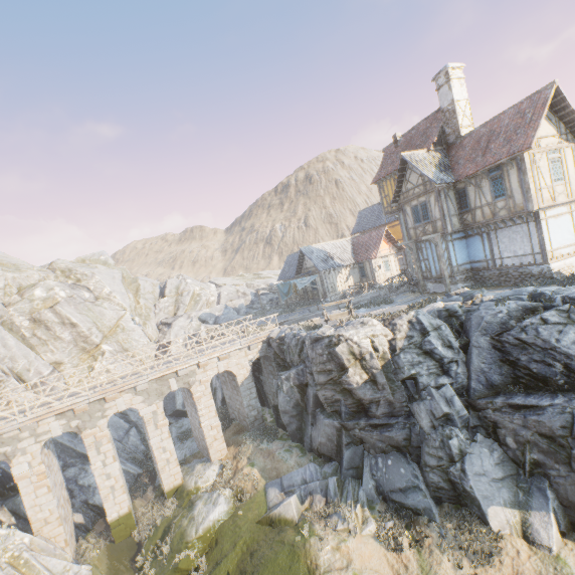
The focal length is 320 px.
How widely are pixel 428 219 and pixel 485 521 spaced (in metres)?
17.3

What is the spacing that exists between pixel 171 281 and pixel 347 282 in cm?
2334

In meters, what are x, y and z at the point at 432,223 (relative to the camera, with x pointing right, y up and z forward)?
(9.92, 4.29, 22.11)

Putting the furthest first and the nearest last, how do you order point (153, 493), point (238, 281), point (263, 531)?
point (238, 281) > point (153, 493) > point (263, 531)

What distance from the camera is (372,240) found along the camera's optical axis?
35.9 m

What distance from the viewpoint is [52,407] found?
16.4 metres

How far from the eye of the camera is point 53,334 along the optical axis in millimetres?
29670

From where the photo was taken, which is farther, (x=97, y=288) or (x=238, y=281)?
(x=238, y=281)

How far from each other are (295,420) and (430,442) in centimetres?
838

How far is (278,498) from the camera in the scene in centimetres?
1584

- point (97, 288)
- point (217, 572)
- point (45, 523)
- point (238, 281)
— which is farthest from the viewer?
point (238, 281)

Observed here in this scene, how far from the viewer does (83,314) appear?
3230 cm

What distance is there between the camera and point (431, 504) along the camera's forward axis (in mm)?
12911

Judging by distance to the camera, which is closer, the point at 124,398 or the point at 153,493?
the point at 124,398

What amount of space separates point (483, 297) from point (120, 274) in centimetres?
3902

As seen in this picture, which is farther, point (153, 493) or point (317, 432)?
point (153, 493)

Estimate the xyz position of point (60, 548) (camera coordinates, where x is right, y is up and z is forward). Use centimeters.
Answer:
(-1139, -1315, 1569)

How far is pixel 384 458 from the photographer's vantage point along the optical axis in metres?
15.3

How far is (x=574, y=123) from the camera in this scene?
1748cm

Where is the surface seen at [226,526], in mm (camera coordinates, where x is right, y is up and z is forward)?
(-2890, -11392, 14869)

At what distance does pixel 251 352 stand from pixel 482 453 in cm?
1423

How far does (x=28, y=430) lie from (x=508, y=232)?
92.1 ft

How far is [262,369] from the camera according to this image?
2514 cm
